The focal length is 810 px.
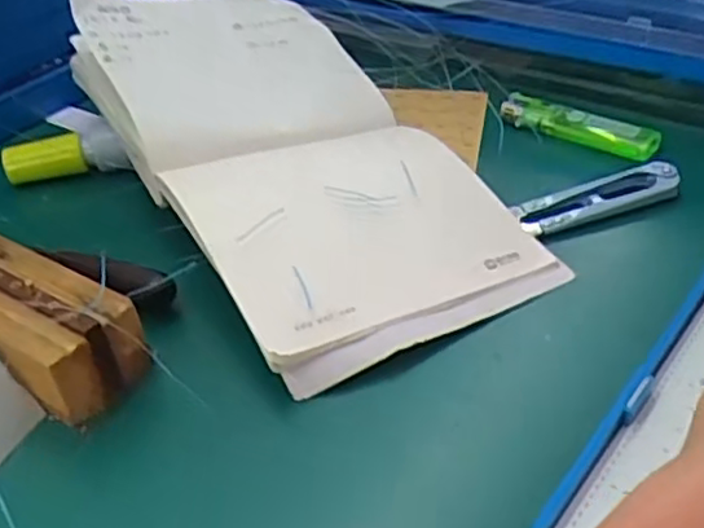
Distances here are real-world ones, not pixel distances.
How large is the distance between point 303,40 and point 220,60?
0.163ft

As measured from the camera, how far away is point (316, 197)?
33.1 cm

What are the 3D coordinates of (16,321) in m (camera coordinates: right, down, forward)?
(-0.113, 0.019, 0.271)

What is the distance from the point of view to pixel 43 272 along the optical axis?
0.294 m

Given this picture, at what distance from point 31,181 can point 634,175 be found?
28.8cm

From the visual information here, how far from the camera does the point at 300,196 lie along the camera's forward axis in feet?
1.079

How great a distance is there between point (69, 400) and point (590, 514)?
0.168 meters

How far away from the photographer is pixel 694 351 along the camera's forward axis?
0.912ft

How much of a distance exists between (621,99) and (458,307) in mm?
182

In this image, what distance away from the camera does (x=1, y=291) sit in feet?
0.928

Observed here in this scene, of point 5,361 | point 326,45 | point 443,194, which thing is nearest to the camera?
point 5,361

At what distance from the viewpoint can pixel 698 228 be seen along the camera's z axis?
352 mm

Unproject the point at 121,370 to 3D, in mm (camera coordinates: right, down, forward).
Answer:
(-81, 37, 281)

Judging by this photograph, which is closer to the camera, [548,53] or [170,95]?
[170,95]

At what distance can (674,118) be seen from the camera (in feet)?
1.329

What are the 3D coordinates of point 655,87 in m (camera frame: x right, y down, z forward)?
(0.152, -0.088, 0.408)

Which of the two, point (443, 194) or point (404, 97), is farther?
point (404, 97)

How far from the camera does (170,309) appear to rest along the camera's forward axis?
1.064 ft

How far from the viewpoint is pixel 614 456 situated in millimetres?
245

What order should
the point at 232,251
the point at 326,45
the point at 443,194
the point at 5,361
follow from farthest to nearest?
1. the point at 326,45
2. the point at 443,194
3. the point at 232,251
4. the point at 5,361

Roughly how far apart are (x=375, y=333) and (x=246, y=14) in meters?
0.222

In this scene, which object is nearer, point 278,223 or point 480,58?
point 278,223
